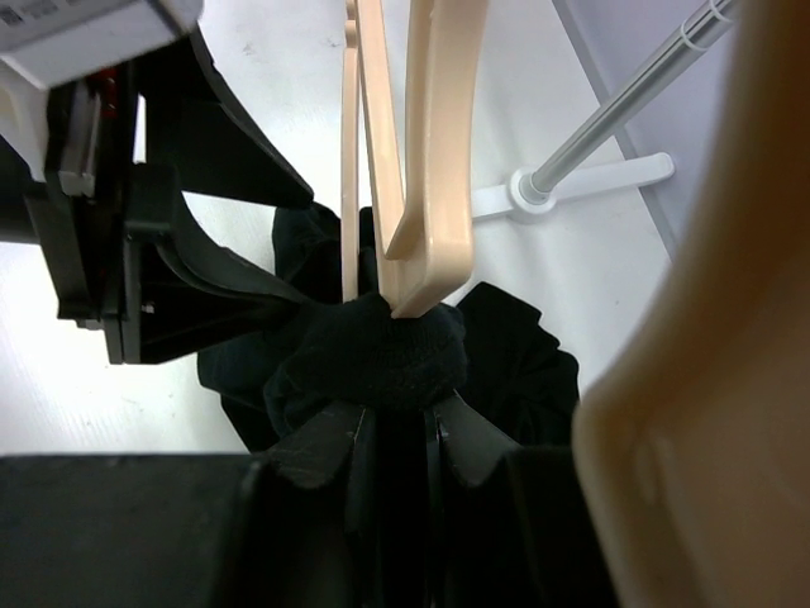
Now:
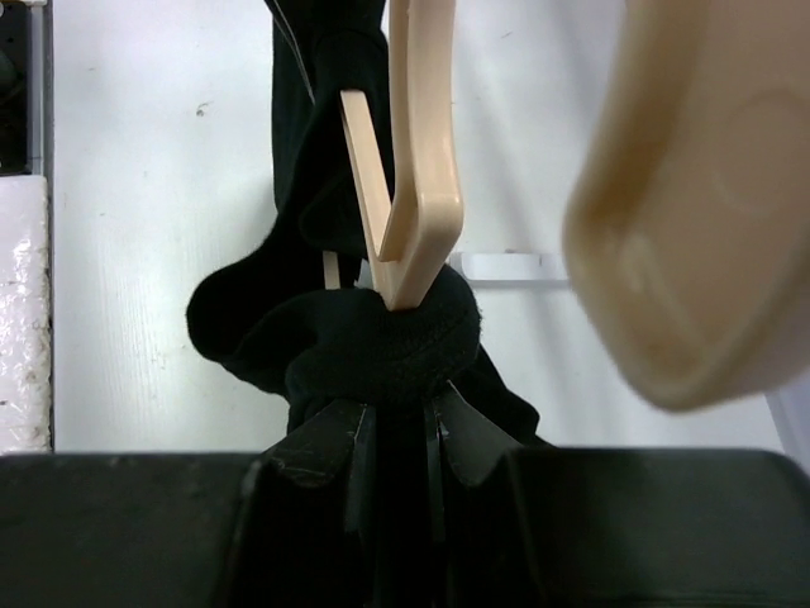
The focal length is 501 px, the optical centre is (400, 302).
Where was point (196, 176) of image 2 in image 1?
hidden
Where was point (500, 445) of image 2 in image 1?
on the gripper
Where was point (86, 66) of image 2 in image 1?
out of view
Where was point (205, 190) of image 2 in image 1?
hidden
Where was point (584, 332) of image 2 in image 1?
[508, 263]
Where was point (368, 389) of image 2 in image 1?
on the gripper
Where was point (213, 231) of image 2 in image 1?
hidden
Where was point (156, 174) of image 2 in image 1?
hidden
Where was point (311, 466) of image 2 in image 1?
on the gripper
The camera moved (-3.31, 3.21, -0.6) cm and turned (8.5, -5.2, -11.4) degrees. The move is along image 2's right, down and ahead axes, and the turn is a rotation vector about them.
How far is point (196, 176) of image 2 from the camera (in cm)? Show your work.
Match in image 1: hidden, so can't triangulate
Depth ≈ 49.5 cm
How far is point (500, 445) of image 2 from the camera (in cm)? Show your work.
Match in image 1: it moves with the camera, so can't triangulate
Depth ≈ 8.3 cm
